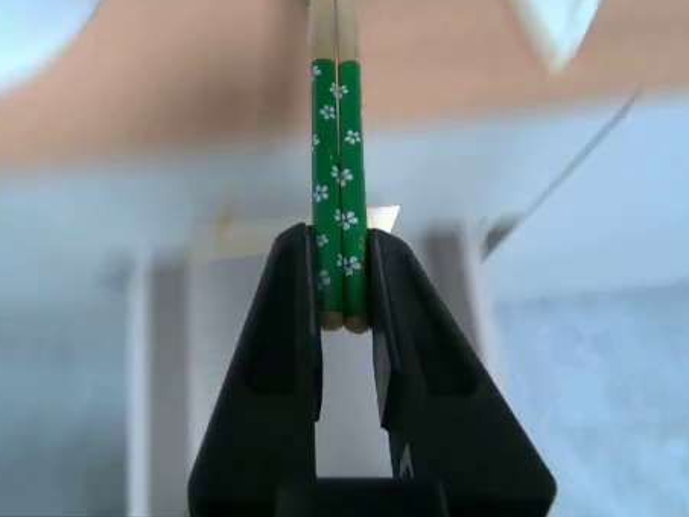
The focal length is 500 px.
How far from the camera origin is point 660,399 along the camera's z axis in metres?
0.928

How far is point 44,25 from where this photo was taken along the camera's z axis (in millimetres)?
231

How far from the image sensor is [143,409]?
1.529 ft

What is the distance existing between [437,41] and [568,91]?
6.5 cm

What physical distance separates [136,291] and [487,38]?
40.8 cm

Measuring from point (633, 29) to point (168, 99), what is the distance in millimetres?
225

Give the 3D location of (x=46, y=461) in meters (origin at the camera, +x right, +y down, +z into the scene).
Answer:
(-0.591, 0.404, 0.939)

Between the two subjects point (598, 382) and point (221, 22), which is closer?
point (221, 22)

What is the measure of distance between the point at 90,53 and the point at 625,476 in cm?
102.5

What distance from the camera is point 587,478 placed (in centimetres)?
90.3

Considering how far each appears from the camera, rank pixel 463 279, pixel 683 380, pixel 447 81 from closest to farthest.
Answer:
pixel 447 81
pixel 463 279
pixel 683 380

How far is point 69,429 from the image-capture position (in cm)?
95.3

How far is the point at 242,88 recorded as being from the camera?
0.791 feet

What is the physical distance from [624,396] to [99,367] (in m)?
1.004

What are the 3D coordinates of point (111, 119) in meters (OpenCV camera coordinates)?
(-0.116, -0.069, 0.239)

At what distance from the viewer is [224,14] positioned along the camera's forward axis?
25.4 cm

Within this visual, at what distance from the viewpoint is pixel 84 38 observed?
0.251 m

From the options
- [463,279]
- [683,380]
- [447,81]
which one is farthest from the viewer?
[683,380]

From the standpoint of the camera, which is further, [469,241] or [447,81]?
[469,241]

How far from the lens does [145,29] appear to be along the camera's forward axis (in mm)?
253

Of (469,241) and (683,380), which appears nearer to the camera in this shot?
(469,241)

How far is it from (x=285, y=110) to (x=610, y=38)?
156 millimetres

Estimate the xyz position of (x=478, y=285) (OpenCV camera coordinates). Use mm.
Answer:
(128, 26, 493)
